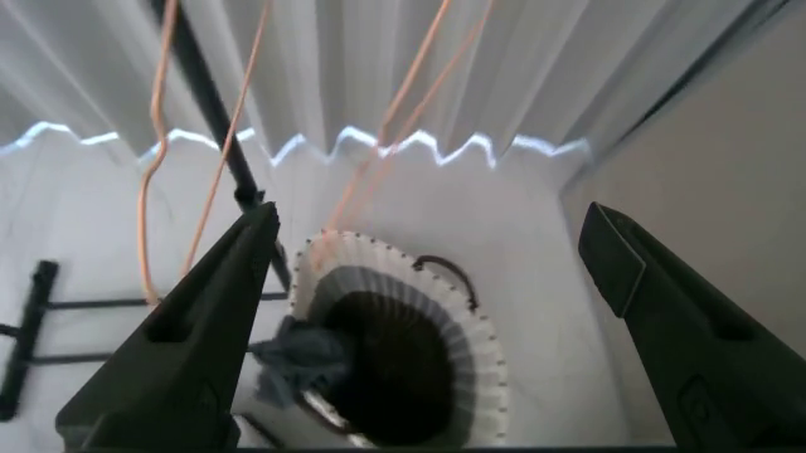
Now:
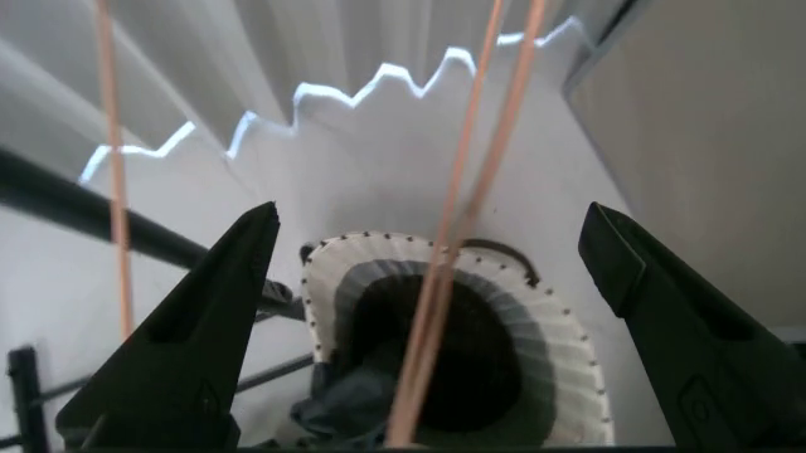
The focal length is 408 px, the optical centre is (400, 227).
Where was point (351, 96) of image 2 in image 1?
[384, 148]
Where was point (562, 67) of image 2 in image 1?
[564, 176]
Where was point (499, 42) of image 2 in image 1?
[515, 141]
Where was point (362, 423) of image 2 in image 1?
[306, 364]
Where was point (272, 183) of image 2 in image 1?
[298, 194]
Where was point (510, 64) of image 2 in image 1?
[521, 163]
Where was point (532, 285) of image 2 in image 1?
[472, 309]
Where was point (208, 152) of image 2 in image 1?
[257, 156]
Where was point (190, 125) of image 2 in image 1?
[251, 130]
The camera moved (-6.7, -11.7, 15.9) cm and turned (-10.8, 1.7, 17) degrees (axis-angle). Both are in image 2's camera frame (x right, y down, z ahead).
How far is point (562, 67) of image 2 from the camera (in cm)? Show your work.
In image 1: (564, 176)
Lens distortion: small
With the camera's turn undone = (564, 176) rotated by (10.8, -1.7, -17) degrees = (524, 50)
Parallax in x = 524 - 562 = -38 px
Pixels from centre = 524 - 400 = 124 px
Depth = (focal length * move right - pixels from centre * move ahead) / parallax = (408 * (-6.7) - 124 * 15.9) / (-38) = (-2733.6 - 1971.6) / (-38) = -4705.2 / (-38) = 123.8 cm
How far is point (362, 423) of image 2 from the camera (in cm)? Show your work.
In image 1: (306, 364)
Lens distortion: small
With the camera's turn undone = (306, 364) rotated by (10.8, -1.7, -17) degrees = (330, 306)
Parallax in y = 306 - 423 = -117 px
Pixels from centre = 306 - 227 = 79 px
Depth = (focal length * move down - pixels from centre * move ahead) / parallax = (408 * (-11.7) - 79 * 15.9) / (-117) = (-4773.6 - 1256.1) / (-117) = -6029.7 / (-117) = 51.5 cm
